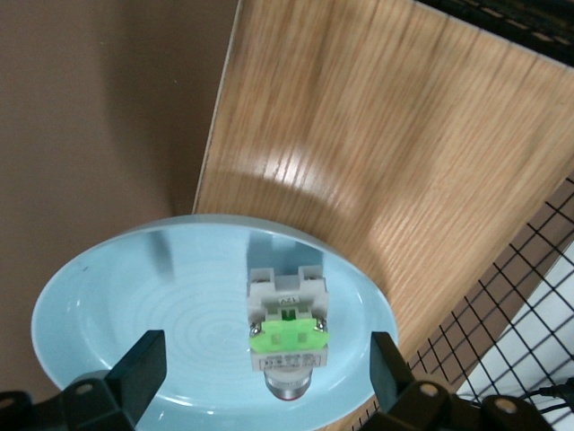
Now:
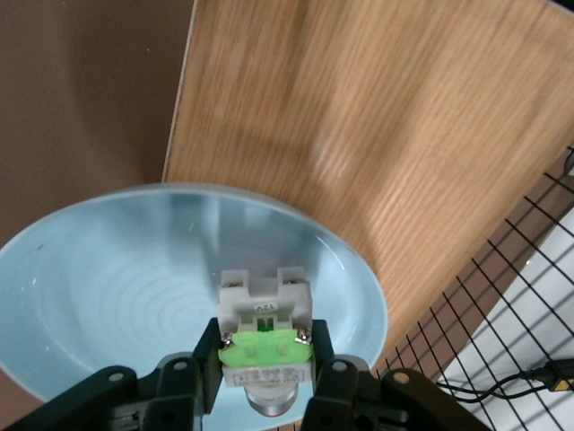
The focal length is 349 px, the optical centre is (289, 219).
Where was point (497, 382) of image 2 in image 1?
hidden
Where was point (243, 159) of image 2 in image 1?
[265, 193]
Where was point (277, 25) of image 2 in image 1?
[295, 81]
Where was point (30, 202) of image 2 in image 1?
[65, 220]
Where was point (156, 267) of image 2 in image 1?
[185, 286]
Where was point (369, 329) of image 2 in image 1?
hidden
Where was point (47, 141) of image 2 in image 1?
[82, 164]
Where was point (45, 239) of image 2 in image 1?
[90, 263]
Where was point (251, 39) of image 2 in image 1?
[273, 93]
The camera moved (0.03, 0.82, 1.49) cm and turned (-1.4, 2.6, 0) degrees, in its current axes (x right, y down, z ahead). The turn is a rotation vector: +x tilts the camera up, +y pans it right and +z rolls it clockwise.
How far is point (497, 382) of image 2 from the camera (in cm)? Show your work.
Match in image 1: hidden, so can't triangulate
Estimated depth ≈ 57.7 cm
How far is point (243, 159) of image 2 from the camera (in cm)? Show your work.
Match in image 1: (265, 193)
Lens distortion: small
Corrected for the turn = (265, 193) rotated by (1.4, -2.6, 0) degrees = (249, 184)
Parallax in y = 184 - 159 = 25 px
Pixels from centre = 184 - 219 = -35 px
Depth = (focal length * move down - pixels from centre * move ahead) / parallax = (349 * 0.82 - (-35) * 1.49) / 25 = (286.18 - (-52.15)) / 25 = 338.33 / 25 = 13.5 cm
